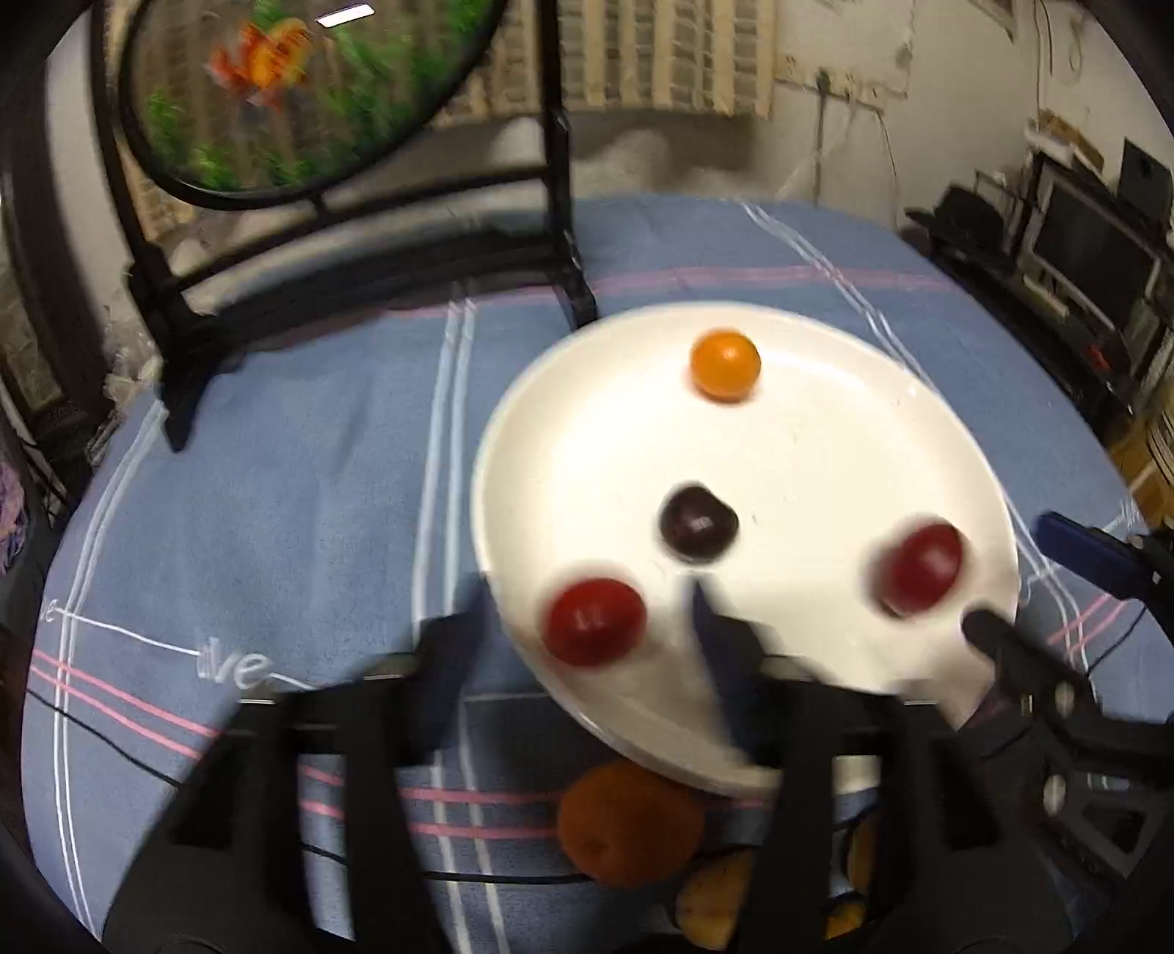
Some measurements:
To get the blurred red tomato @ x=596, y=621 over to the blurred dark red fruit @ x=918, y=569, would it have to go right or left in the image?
right
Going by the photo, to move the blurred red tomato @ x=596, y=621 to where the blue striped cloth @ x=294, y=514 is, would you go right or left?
left
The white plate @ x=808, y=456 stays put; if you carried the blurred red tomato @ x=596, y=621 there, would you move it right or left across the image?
right
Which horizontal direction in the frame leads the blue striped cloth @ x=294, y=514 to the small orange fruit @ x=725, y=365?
right
